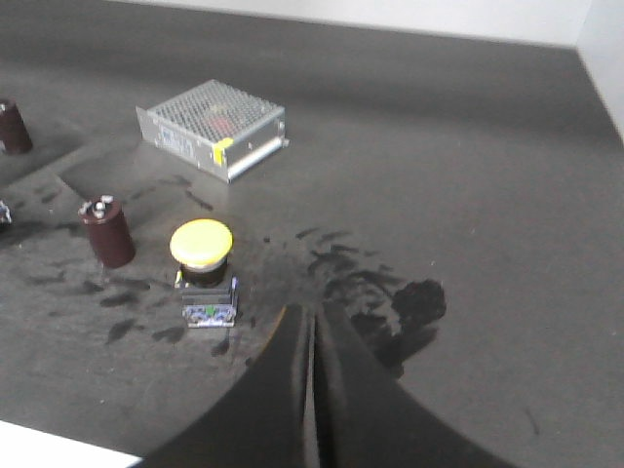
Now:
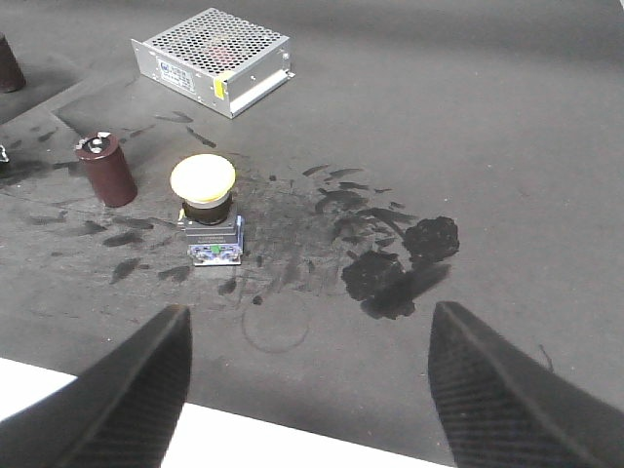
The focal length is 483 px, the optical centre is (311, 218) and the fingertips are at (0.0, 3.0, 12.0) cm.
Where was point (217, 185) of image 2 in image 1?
[214, 249]
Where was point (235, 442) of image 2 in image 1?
out of view
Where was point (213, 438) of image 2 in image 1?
out of view
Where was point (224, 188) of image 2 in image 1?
[221, 252]
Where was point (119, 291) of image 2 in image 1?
[114, 351]
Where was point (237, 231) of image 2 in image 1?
[232, 293]
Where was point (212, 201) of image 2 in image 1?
[208, 265]
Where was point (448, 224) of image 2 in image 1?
[434, 287]
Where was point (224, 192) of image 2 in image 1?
[221, 256]
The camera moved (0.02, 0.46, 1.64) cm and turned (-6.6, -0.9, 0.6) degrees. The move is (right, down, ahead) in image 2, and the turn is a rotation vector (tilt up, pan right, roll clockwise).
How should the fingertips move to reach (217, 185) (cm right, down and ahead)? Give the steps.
Same point in image 1: (214, 249)
Lens distortion: small
Without the rotation = (214, 249) rotated by (6.6, 0.9, -0.6) degrees = (222, 194)
Parallax in y = 194 - 185 = 9 px, too small to triangulate
Estimated depth ~ 29.0 cm
Right of the camera = (x - centre x) * depth / focal length = (217 - 311) * 29.0 / 483 = -5.6 cm
Down from the camera = (y - centre y) * depth / focal length = (185 - 218) * 29.0 / 483 = -2.0 cm
Offset = (right, down, depth) - fingertips = (-5.6, -2.0, 29.0) - (0.0, 3.0, 12.0) = (-5.6, -5.0, 17.0) cm
Would the fingertips close on that exact spot? no
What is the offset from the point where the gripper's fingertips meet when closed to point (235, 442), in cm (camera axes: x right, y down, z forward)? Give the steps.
Same point in image 1: out of view, so can't triangulate
Estimated depth ~ 24.0 cm
Right of the camera = (x - centre x) * depth / focal length = (235 - 311) * 24.0 / 483 = -3.8 cm
Down from the camera = (y - centre y) * depth / focal length = (442 - 218) * 24.0 / 483 = 11.1 cm
Offset = (right, down, depth) - fingertips = (-3.8, 11.1, 24.0) - (0.0, 3.0, 12.0) = (-3.8, 8.1, 12.0) cm
Would the fingertips close on that exact spot? no
